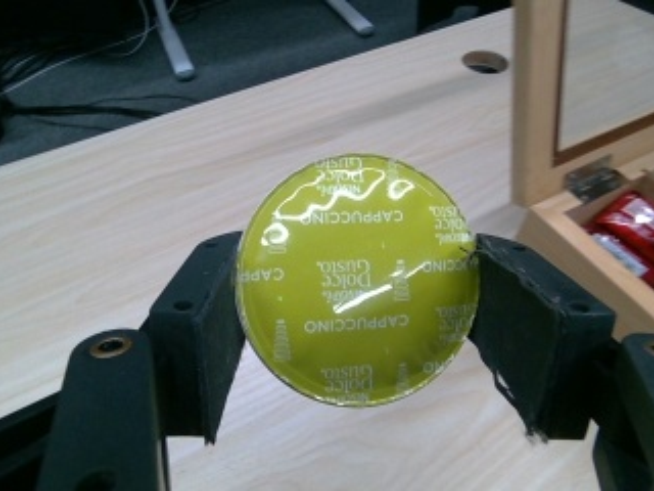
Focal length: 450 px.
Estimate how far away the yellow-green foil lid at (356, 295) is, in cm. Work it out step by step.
Real size: about 4.7 cm
Endpoints: (356, 156), (356, 406)
Apparent size = 406 - 156 = 250 px
Depth = focal length * real size / apparent size = 450 * 4.7 / 250 = 8.5 cm
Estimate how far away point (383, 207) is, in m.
0.085
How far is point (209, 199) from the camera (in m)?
0.361
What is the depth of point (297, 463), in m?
0.234
